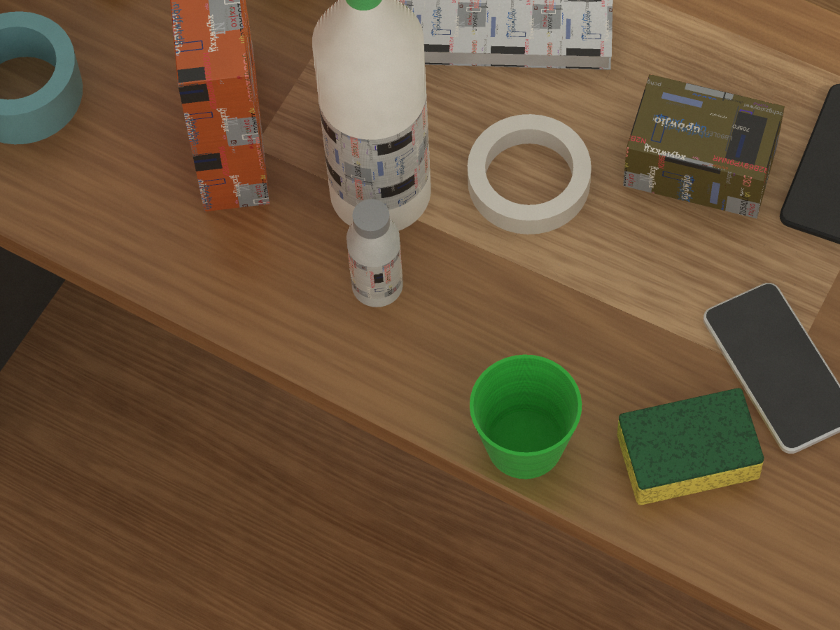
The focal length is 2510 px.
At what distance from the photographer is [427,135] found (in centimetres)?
208.5

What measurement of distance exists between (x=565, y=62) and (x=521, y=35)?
45 millimetres

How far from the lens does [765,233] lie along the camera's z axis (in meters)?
2.147

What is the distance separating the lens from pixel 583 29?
2224mm

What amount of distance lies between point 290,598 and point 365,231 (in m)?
0.843

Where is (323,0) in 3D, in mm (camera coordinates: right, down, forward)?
(-87, -285, 2272)

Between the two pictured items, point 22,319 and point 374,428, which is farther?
point 22,319

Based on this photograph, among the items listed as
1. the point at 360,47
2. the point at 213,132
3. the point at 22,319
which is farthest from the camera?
the point at 22,319

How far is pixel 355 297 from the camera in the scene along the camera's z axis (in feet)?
6.989

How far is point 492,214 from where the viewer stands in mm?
2145

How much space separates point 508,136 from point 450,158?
55 millimetres

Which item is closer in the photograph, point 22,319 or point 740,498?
point 740,498

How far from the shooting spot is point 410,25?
1955 millimetres

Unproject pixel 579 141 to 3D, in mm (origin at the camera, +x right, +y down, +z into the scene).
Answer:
(138, -150, 2167)

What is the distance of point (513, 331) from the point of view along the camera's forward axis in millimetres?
2111

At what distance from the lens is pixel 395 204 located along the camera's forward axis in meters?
2.117

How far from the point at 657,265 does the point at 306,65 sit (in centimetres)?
36.9
